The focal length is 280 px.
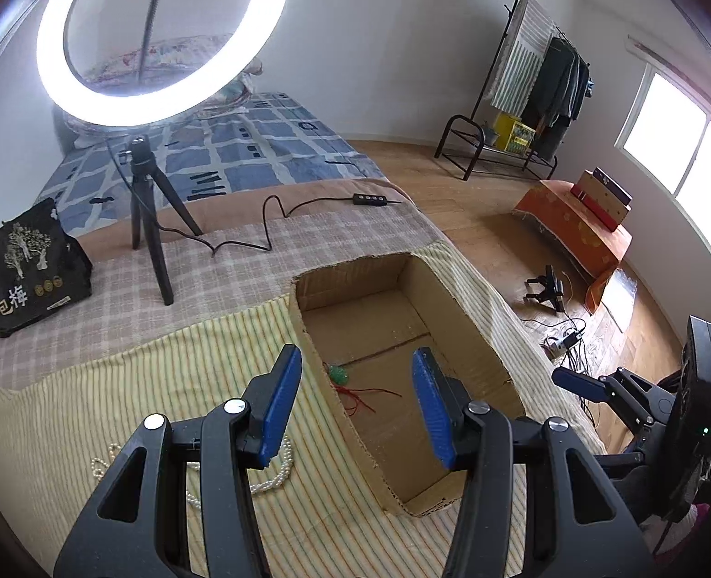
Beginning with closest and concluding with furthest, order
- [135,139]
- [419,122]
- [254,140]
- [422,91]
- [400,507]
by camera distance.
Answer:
[400,507] < [135,139] < [254,140] < [422,91] < [419,122]

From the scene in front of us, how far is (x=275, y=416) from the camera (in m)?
0.078

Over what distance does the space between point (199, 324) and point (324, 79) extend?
61.02 inches

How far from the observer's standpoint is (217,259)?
35.4 cm

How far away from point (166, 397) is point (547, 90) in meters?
2.442

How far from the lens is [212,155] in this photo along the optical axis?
58.2 cm

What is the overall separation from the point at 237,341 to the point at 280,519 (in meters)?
0.190

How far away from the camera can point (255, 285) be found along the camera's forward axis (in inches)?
13.50

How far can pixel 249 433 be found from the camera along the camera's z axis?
2.72 inches

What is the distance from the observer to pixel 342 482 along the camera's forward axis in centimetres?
21.5

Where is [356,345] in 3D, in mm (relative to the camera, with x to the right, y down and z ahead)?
(1, 63, 312)

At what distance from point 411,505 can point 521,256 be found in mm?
1296

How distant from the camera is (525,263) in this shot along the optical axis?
1.165m

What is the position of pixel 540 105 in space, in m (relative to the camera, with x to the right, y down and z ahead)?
(1.370, -1.341, 1.412)

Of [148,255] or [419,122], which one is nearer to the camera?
[148,255]

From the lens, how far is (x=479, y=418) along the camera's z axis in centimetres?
7.2

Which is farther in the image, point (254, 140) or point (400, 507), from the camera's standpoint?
point (254, 140)

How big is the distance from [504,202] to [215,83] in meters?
1.814

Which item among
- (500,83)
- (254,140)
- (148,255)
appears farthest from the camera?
(500,83)

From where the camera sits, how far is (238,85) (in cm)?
72.8

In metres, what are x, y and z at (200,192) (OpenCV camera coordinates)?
(-0.305, -0.188, 0.470)

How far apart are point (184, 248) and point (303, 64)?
1374 millimetres

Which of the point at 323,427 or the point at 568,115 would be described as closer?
the point at 323,427
